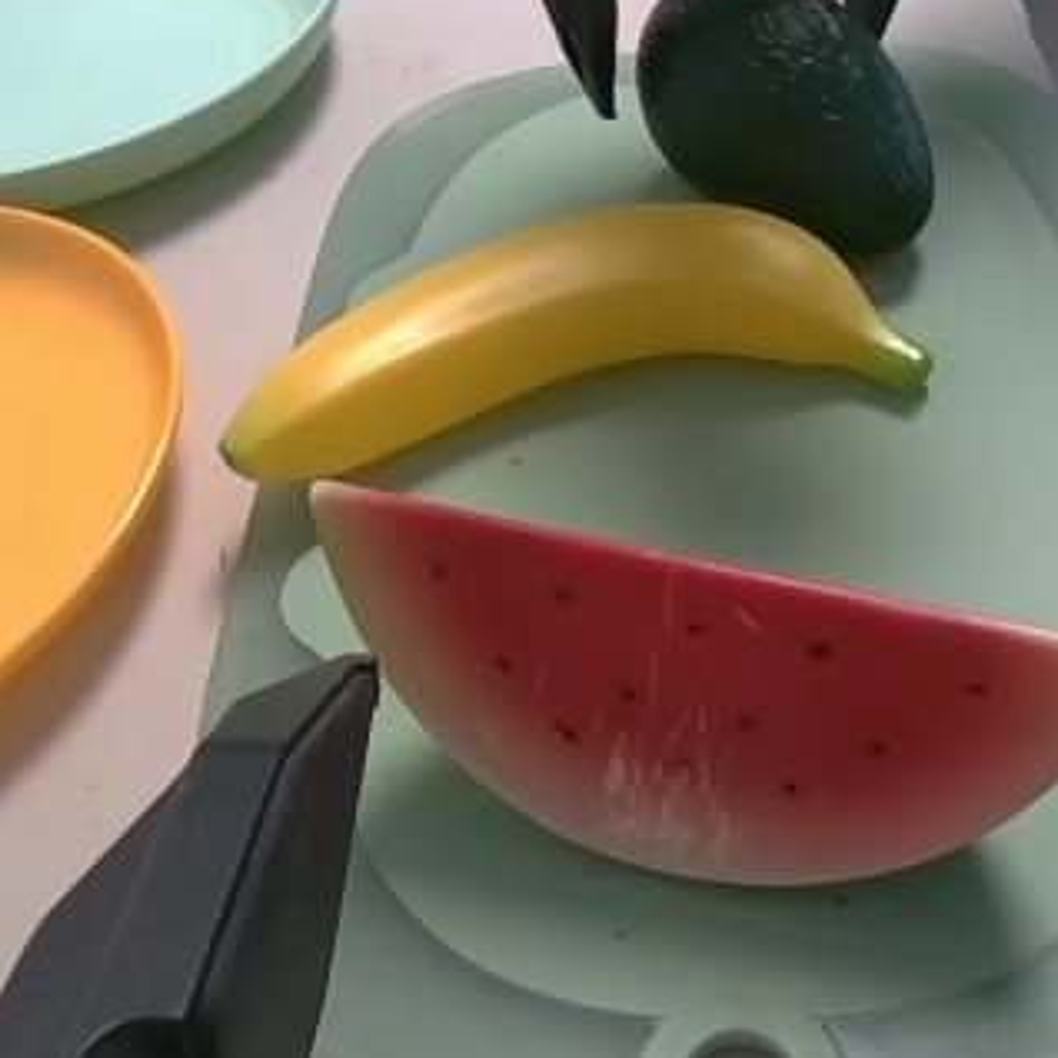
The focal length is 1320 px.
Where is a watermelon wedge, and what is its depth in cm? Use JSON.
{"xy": [713, 720], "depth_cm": 19.8}
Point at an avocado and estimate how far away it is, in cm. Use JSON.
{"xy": [780, 104], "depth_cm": 29.7}
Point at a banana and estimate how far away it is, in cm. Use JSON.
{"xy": [603, 287], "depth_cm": 27.9}
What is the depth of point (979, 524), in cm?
26.1
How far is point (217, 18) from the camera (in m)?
0.419
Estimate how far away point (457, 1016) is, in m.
0.213
